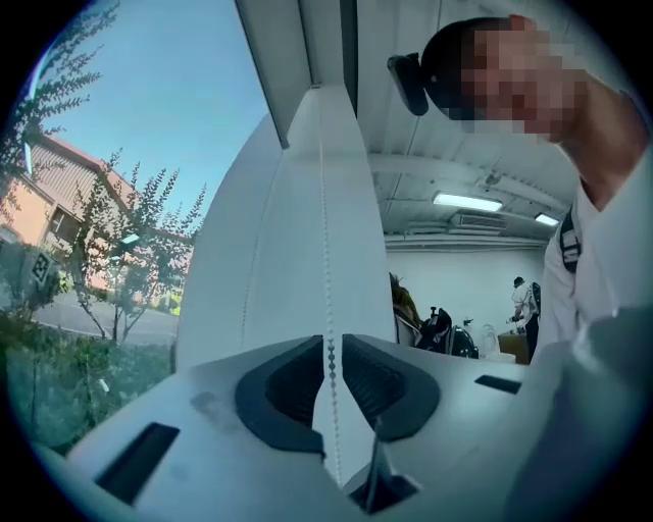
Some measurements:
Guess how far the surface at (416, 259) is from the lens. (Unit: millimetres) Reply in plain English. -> The surface at (416, 259) has a depth from the camera of 2654 millimetres.
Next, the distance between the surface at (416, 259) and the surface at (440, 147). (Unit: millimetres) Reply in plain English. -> The Euclidean distance from the surface at (416, 259) to the surface at (440, 147) measures 1950 millimetres.
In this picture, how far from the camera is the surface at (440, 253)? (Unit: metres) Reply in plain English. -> In camera coordinates, the surface at (440, 253) has a depth of 2.62 metres.
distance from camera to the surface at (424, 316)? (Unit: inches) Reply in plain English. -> The surface at (424, 316) lies at roughly 89 inches from the camera.
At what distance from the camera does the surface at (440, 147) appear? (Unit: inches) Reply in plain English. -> The distance from the camera to the surface at (440, 147) is 46 inches.
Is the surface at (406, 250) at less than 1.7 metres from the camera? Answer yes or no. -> No
